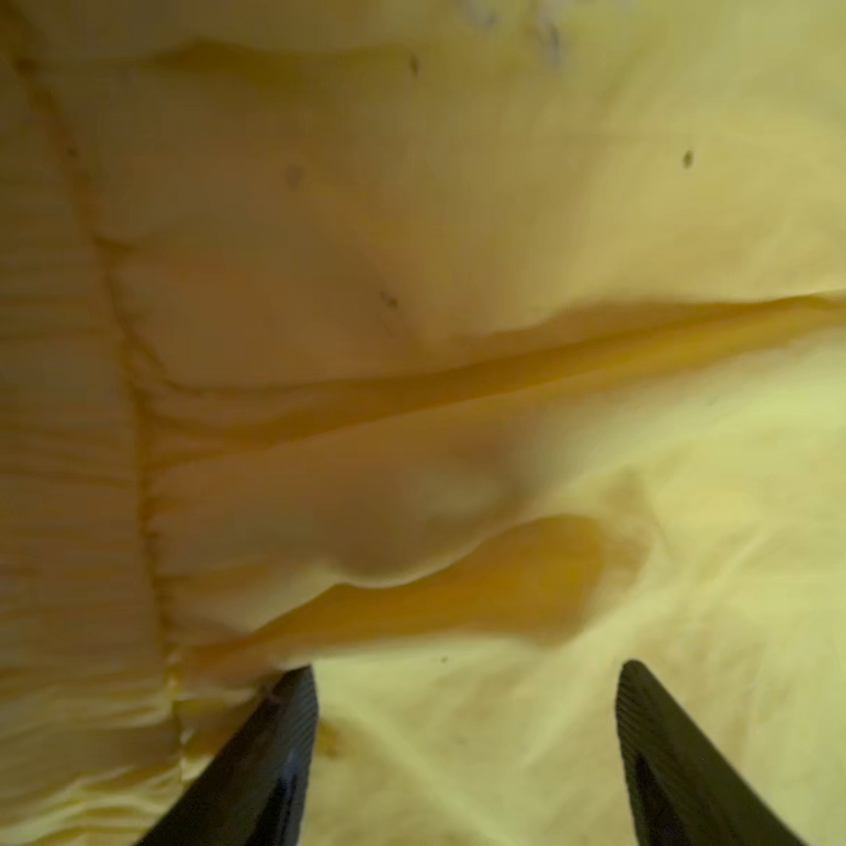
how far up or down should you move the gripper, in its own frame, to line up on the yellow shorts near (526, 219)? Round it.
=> up: 8 cm
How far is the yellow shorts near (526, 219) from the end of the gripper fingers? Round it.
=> 9 cm
